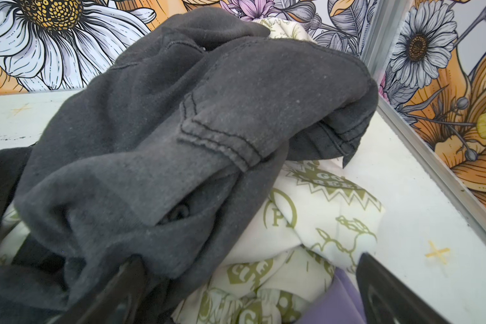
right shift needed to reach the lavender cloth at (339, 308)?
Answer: Yep
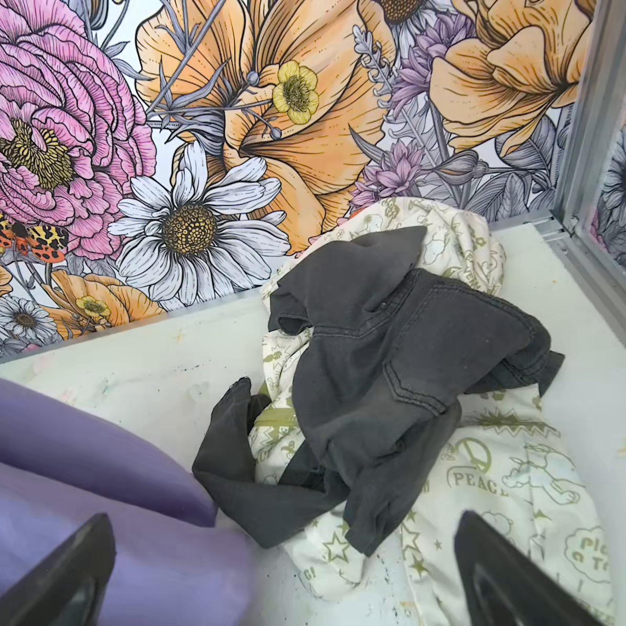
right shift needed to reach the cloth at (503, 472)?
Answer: Yep
